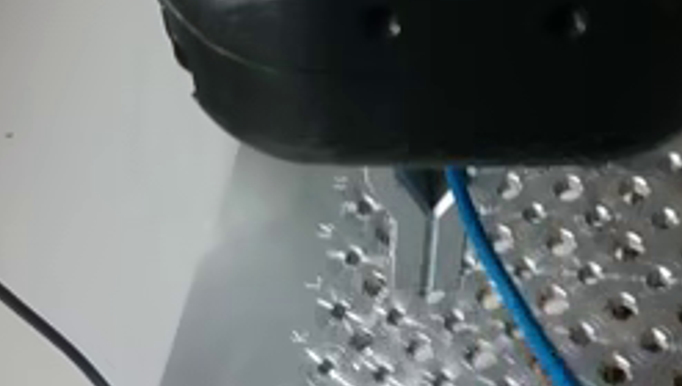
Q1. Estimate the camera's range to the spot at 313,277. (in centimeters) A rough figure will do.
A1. 30 centimeters

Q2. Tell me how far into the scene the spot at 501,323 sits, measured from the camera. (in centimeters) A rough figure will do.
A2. 27 centimeters

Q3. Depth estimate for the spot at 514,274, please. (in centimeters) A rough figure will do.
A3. 27 centimeters

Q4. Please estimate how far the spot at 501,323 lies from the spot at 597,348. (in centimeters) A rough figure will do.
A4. 3 centimeters

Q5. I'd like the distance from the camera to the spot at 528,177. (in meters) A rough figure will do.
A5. 0.28 meters

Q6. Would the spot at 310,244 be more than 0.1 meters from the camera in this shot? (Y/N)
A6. Y

